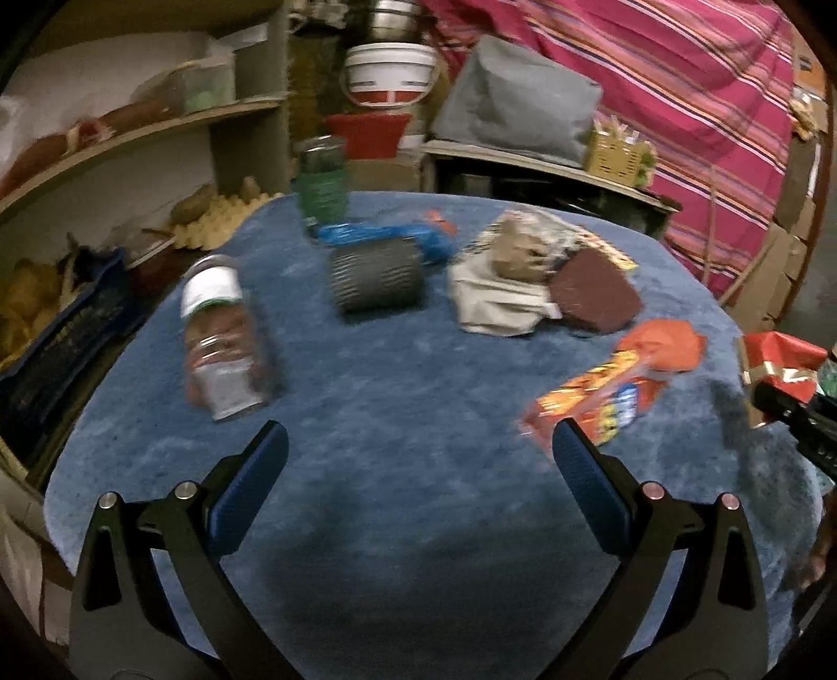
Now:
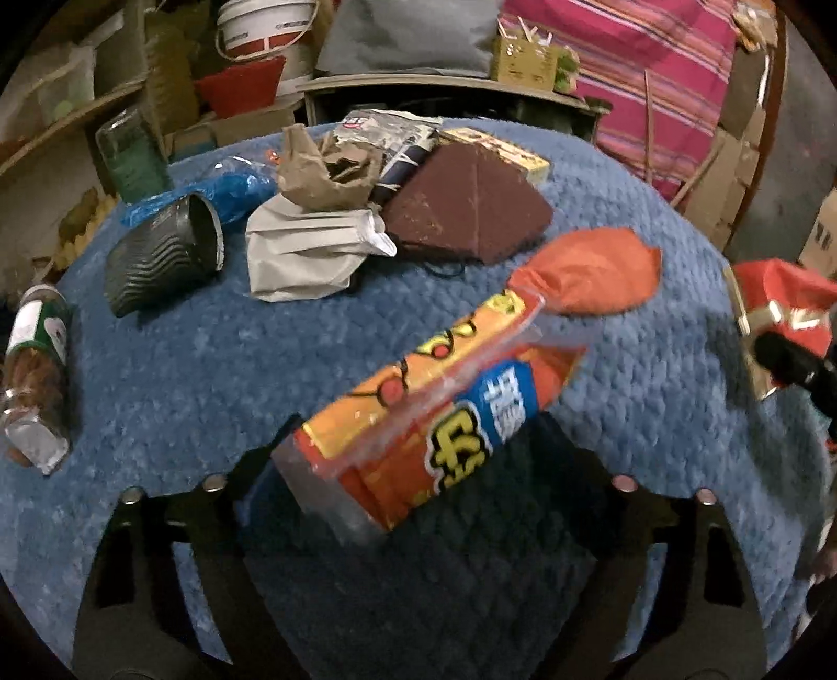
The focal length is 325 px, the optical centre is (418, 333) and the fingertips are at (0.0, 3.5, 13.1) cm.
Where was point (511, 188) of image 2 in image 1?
[621, 285]
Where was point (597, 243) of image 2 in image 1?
[667, 328]
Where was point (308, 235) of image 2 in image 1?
[505, 294]
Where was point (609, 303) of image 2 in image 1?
[671, 366]
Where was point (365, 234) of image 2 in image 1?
[544, 302]
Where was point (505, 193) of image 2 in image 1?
[618, 288]
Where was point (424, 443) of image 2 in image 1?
[598, 414]
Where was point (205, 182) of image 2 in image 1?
[399, 225]
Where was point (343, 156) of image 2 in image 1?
[532, 248]
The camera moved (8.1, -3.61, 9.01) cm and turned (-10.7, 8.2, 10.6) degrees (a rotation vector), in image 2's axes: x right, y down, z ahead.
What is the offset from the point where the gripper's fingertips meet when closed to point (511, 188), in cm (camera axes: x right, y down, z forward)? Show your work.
Same point in image 1: (621, 285)
Lens distortion: too large to triangulate
Depth by eye: about 18.4 cm
Right of the camera: about 5.9 cm
Down from the camera: about -9.1 cm
From the fingertips = (right, down, depth) - fingertips = (5.9, -9.1, 18.4) - (0.0, 3.5, 13.1) = (5.9, -12.6, 5.3) cm
Would the fingertips close on that exact spot? no
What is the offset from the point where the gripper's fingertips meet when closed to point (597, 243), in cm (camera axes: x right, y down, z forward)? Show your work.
Same point in image 1: (667, 328)
Lens distortion: too large to triangulate
Depth by eye: about 18.4 cm
Right of the camera: about 11.7 cm
Down from the camera: about -5.9 cm
From the fingertips = (right, down, depth) - fingertips = (11.7, -5.9, 18.4) - (0.0, 3.5, 13.1) = (11.7, -9.4, 5.3) cm
Would the fingertips close on that exact spot? no
